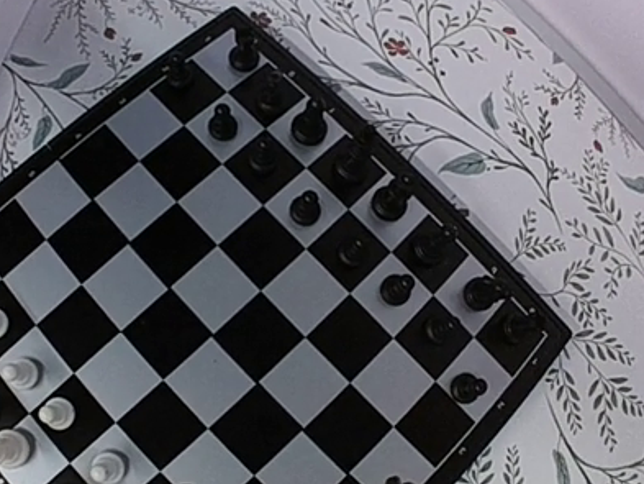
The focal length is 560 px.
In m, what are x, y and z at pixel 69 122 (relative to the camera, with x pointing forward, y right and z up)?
(0.299, -0.147, 0.070)

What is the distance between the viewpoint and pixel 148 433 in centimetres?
24.5

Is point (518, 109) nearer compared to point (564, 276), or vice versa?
point (564, 276)

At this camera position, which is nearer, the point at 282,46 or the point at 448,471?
the point at 448,471

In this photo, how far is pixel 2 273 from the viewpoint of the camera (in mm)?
253

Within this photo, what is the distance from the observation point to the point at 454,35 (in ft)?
1.178

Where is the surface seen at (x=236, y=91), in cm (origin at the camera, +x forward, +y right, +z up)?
(30.1, -4.7, 8.4)

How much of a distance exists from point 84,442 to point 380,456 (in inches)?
5.64

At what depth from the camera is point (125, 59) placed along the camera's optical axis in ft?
1.035

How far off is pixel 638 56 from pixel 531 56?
0.086 meters

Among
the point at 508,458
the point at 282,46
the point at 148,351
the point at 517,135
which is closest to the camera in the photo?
the point at 148,351

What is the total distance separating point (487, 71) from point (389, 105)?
0.263 ft

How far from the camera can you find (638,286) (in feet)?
1.076

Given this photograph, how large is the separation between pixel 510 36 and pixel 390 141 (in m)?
0.135

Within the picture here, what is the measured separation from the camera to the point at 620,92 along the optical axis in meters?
0.386

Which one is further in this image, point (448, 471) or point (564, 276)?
point (564, 276)

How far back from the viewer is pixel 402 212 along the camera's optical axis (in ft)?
0.953

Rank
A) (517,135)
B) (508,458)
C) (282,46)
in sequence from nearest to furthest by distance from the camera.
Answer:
(508,458) → (282,46) → (517,135)

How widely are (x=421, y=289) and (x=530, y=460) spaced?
119 millimetres

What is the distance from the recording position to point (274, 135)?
297mm

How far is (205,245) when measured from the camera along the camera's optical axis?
275mm

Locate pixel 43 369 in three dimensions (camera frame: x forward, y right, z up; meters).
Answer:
(0.244, -0.135, -0.064)

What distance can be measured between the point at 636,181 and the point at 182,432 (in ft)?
1.087
